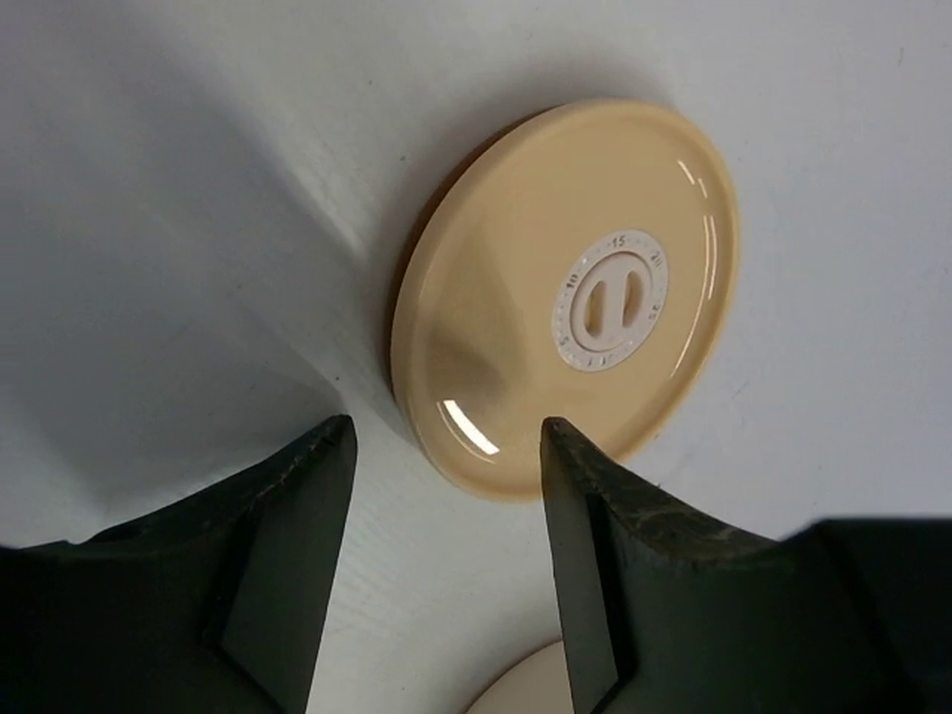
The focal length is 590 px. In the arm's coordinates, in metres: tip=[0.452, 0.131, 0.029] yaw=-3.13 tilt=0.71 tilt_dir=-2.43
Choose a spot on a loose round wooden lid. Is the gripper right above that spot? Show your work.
Loose round wooden lid: at (573, 313)
Where the gripper would land: (439, 424)
Offset right in the image ~ 0.043 m
Offset up in the image ~ 0.022 m
Image right, in the arm's axes = (cos(yaw), sin(yaw)) = (cos(-3.13), sin(-3.13)) = (-1.000, -0.012)
Image up, in the arm's axes = (-sin(yaw), cos(yaw)) = (0.012, -1.000)
Move = offset right * image right + offset up * image up = 0.043 * (-1.000, -0.012) + 0.022 * (0.012, -1.000) = (-0.043, -0.023) m
Goal = tip + move = (0.452, 0.131) + (-0.043, -0.023) = (0.409, 0.108) m
Distance to move = sqrt((-0.043)**2 + (-0.023)**2) = 0.049 m
Lined up (within 0.02 m)? 0.049 >= 0.02, so no
